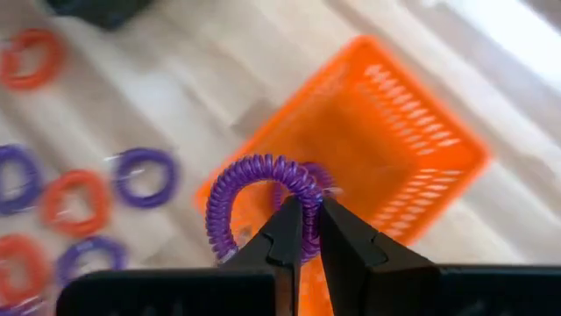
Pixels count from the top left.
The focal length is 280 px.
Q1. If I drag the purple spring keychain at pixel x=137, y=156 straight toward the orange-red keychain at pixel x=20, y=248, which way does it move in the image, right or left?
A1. left

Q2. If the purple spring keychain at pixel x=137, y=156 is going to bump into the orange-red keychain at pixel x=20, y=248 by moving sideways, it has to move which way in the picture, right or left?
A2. left

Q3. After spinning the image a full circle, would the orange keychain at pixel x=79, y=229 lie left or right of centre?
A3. left

